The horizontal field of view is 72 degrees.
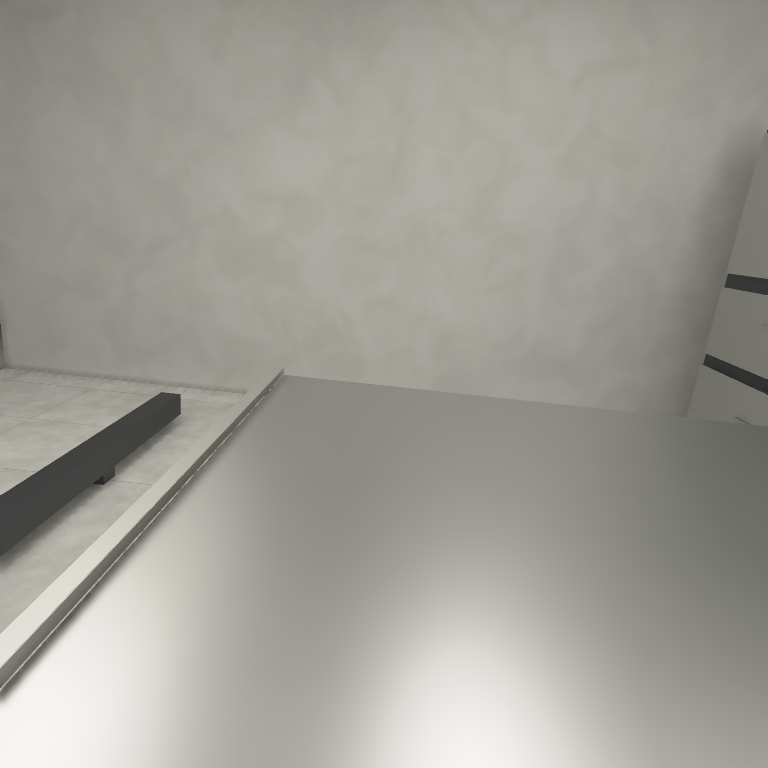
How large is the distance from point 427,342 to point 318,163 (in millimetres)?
1381

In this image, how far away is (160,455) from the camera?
2.800 metres

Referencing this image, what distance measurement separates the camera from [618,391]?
3.730 meters

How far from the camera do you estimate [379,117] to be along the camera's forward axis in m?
3.321

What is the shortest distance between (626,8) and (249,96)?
2.312 m

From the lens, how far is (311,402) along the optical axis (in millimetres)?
1267

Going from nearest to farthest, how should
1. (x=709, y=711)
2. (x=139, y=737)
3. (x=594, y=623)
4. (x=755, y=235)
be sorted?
1. (x=139, y=737)
2. (x=709, y=711)
3. (x=594, y=623)
4. (x=755, y=235)

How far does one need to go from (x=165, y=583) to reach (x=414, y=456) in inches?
20.60

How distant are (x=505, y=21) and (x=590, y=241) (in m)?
1.412

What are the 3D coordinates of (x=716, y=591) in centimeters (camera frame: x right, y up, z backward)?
(43.9, -27.4, -69.7)

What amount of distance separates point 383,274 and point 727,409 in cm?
221.0

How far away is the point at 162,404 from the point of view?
9.910ft

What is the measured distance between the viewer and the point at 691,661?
57.2 cm

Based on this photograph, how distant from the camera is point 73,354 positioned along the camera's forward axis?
3874 millimetres

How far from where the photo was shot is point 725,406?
2961 mm

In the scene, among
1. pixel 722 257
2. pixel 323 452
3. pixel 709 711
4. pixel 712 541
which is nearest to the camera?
pixel 709 711

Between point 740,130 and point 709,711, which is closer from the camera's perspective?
point 709,711

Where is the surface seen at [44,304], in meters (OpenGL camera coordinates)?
(-2.431, 0.569, -3.780)

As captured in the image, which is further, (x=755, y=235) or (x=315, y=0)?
(x=315, y=0)

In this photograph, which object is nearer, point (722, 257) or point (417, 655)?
point (417, 655)

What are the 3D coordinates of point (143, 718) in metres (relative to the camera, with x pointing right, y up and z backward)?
(-0.204, -0.284, -0.449)

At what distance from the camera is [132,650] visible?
516mm

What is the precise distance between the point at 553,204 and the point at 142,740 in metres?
3.555
